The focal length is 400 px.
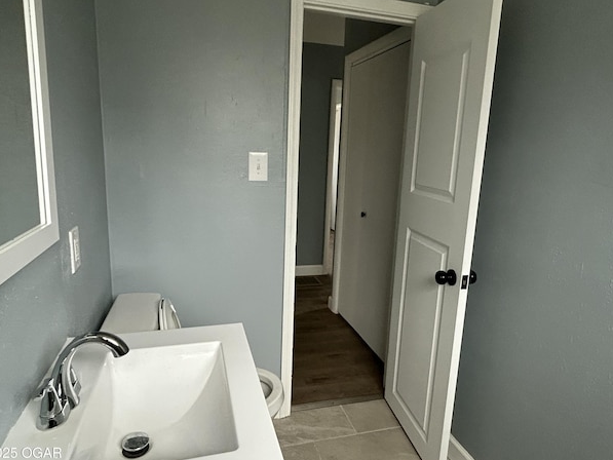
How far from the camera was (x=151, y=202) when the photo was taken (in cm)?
169

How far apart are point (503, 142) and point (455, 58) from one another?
0.37 metres

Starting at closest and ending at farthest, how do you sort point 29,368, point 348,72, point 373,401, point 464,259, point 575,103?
point 29,368 → point 575,103 → point 464,259 → point 373,401 → point 348,72

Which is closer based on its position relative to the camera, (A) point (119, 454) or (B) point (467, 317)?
(A) point (119, 454)

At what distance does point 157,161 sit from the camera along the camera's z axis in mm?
1670

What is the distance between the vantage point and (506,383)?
1.52 m

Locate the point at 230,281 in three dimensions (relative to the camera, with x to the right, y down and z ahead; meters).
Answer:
(-0.35, 0.24, 1.85)

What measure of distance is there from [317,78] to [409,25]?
7.08 feet

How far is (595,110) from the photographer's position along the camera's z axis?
1.17 m

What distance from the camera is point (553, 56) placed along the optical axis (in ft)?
4.27

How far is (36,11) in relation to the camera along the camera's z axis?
0.86 m

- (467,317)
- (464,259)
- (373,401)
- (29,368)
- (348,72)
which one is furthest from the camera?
(348,72)

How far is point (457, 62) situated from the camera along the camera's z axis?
4.95ft

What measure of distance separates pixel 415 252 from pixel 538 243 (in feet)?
1.84

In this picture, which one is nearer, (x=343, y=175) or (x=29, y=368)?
(x=29, y=368)

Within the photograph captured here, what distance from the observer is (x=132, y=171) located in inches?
65.1

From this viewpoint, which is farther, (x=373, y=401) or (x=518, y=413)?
(x=373, y=401)

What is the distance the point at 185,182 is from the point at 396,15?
1.20 m

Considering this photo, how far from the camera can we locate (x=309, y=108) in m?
3.98

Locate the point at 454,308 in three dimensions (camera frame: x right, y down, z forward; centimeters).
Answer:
(56, 30, 152)

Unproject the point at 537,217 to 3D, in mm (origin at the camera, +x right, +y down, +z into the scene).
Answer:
(783, -44, 1375)

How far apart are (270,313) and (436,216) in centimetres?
89

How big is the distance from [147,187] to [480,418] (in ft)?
5.49
